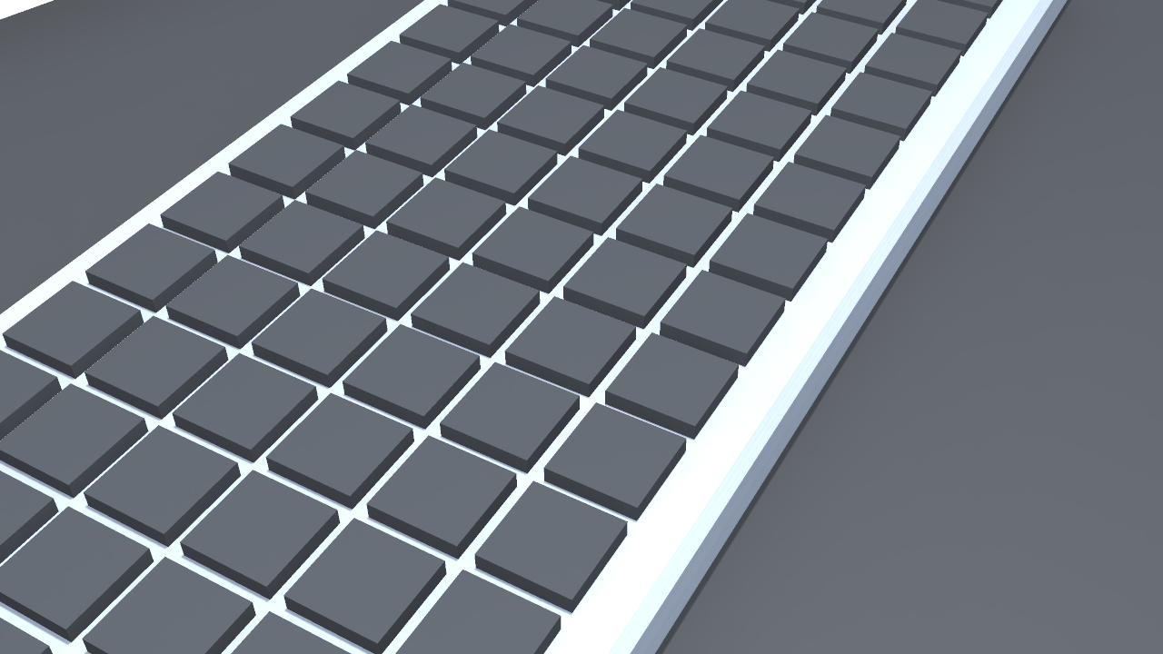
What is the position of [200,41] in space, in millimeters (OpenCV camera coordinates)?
(-94, -70, 333)

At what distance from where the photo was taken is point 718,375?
218 mm

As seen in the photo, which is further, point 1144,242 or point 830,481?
point 1144,242

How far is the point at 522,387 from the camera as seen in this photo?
0.217 m

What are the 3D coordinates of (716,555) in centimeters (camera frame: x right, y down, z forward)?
(2.1, 3.5, 21.0)

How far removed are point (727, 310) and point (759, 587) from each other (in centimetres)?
4.8

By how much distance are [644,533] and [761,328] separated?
0.153 ft

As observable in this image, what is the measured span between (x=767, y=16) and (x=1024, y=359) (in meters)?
0.104

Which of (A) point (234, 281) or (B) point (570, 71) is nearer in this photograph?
(A) point (234, 281)

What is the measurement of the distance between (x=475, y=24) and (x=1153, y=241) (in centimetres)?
15.1

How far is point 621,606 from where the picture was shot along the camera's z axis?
0.618 feet

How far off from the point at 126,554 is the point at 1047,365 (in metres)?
0.160

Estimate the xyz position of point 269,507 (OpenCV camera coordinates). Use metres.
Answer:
(-0.046, 0.026, 0.198)

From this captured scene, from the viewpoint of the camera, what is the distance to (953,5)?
30.8 centimetres

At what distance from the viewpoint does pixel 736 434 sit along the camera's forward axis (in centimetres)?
21.3

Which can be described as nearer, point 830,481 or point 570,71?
point 830,481

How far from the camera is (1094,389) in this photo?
240 mm

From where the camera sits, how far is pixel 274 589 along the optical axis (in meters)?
0.190

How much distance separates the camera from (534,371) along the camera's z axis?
223 mm

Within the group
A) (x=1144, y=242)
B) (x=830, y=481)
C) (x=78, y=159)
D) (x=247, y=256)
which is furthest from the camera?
(x=78, y=159)

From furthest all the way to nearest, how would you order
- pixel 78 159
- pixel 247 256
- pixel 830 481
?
pixel 78 159
pixel 247 256
pixel 830 481

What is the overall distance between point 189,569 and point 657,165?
0.392ft

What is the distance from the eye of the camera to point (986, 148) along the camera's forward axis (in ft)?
0.970
